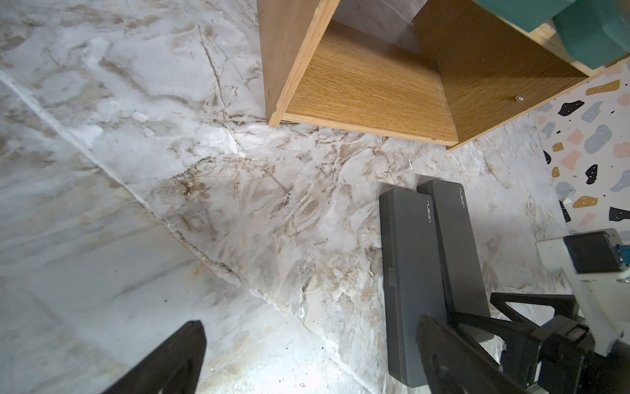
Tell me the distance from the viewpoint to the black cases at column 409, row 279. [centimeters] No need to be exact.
25 cm.
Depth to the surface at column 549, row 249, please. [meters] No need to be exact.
0.21 m.
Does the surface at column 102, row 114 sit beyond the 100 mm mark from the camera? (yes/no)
Yes.
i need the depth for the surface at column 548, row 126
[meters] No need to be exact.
0.60 m.
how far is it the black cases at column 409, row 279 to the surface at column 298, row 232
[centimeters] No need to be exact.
13 cm.
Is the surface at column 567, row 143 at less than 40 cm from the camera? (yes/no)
No.
